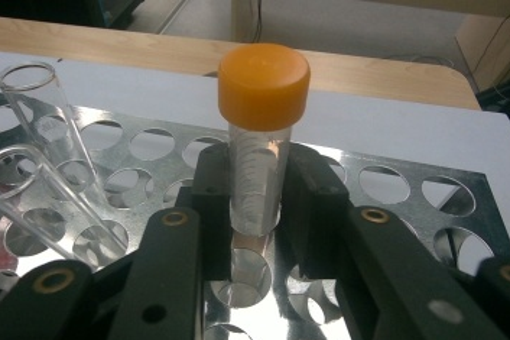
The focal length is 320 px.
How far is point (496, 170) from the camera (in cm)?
22.2
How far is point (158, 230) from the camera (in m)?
0.069
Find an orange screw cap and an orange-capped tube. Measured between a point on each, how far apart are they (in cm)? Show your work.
Orange screw cap: pixel (266, 110), depth ≈ 6.6 cm
Orange-capped tube: pixel (266, 83), depth ≈ 6.3 cm
Offset in the image plane ≈ 0.5 cm
Depth offset = 6.6 - 6.3 = 0.3 cm
Total distance = √(offset in the image plane² + depth offset²) = √(0.5² + 0.3²) = 0.6 cm
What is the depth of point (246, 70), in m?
0.066
